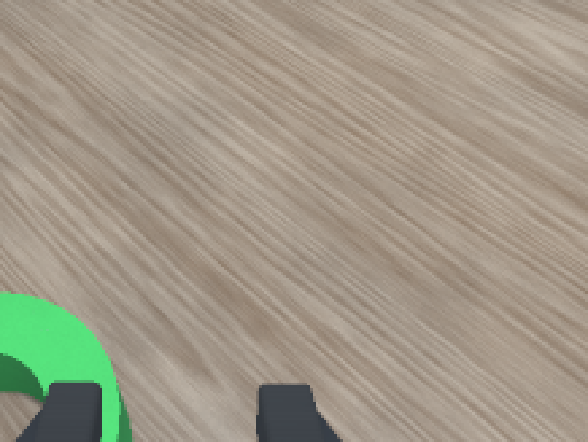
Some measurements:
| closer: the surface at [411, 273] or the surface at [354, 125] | the surface at [411, 273] |
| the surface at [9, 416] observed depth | 17.1 cm |
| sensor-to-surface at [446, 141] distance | 22.2 cm |
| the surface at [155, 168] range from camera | 21.5 cm |
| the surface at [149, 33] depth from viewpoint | 25.0 cm |
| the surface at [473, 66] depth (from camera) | 24.1 cm |
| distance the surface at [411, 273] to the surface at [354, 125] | 5.0 cm |
